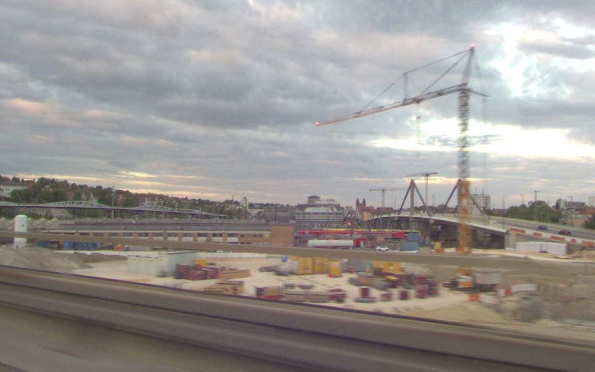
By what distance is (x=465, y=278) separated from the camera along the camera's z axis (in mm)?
70827

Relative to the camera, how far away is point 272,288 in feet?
163

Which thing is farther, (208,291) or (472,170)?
(472,170)

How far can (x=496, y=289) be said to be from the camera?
76.6m

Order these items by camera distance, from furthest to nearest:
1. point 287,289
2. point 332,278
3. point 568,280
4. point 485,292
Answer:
1. point 568,280
2. point 485,292
3. point 332,278
4. point 287,289

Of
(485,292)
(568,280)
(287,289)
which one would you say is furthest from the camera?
(568,280)

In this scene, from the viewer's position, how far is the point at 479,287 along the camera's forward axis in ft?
227

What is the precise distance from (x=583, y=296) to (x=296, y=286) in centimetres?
4565

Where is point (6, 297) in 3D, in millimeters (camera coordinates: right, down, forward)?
(-2953, 1089, 5032)

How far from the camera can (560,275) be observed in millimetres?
77112

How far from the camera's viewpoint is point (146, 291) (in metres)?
50.7

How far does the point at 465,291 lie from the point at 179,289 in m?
41.8

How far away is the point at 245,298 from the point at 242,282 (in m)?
3.53

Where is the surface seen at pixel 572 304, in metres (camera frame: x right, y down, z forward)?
(41.14, 16.97, 71.43)

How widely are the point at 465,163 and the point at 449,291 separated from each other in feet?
66.4

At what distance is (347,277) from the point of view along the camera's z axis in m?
65.8

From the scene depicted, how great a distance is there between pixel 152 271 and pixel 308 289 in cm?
3327

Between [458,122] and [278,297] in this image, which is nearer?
[278,297]

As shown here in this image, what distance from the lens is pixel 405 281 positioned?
187ft

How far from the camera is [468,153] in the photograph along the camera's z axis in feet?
242

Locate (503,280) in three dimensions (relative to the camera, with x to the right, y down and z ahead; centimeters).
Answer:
(3369, 1483, 7864)

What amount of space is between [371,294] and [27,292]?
50530 millimetres

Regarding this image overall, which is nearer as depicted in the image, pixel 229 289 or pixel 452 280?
pixel 229 289
